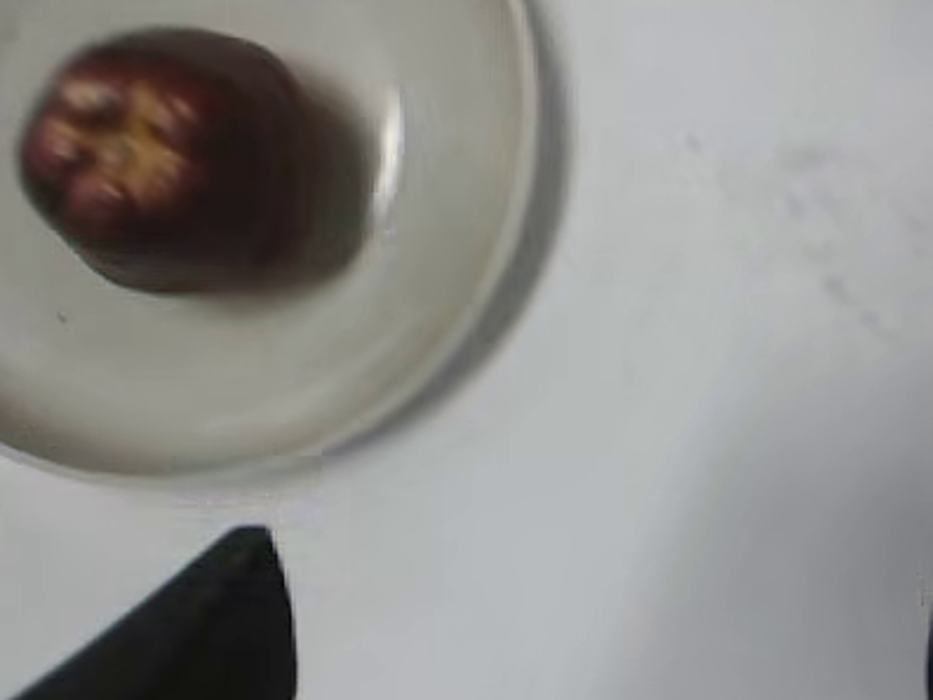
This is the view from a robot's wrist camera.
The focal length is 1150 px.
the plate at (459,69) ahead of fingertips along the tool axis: 236 millimetres
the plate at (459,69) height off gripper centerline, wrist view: 17 millimetres up
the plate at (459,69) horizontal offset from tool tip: 40 millimetres left
